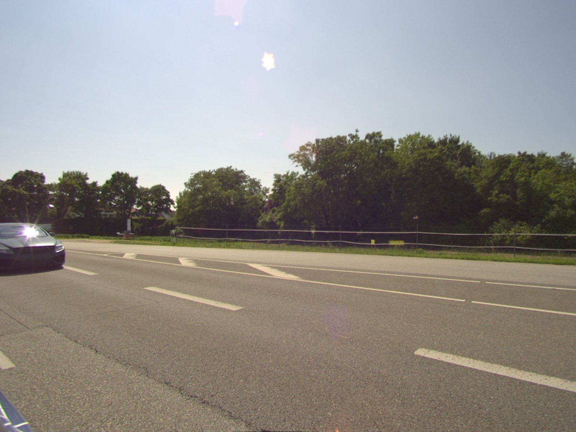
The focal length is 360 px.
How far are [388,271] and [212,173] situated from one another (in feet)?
235

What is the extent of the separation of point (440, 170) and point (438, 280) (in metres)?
39.4

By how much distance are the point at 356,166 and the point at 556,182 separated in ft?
76.3

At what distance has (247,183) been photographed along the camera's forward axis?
74495mm

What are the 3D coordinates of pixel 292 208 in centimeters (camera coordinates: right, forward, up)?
(62, 5212, 104)

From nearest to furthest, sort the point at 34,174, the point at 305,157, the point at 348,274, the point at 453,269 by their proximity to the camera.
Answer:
the point at 348,274
the point at 453,269
the point at 305,157
the point at 34,174

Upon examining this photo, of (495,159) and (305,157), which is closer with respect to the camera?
(495,159)

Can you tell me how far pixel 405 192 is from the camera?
4581 cm

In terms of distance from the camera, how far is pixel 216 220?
70353 mm

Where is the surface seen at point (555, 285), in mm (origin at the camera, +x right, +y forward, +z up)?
(5486, 7553, -1379)

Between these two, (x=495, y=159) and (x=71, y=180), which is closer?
(x=495, y=159)

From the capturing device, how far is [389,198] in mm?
49656

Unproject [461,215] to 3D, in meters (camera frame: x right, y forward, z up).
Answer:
(21.57, 45.48, 0.02)

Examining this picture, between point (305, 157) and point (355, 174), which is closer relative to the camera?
point (355, 174)

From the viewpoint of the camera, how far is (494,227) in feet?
129

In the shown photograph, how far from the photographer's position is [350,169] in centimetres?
4825

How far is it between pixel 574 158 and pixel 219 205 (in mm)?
54345

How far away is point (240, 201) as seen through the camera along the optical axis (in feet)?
224

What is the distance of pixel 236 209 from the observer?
6872 centimetres

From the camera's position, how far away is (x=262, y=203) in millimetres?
75540

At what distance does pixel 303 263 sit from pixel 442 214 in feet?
141

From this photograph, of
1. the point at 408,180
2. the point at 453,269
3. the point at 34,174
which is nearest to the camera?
the point at 453,269

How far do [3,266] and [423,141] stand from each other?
187 ft
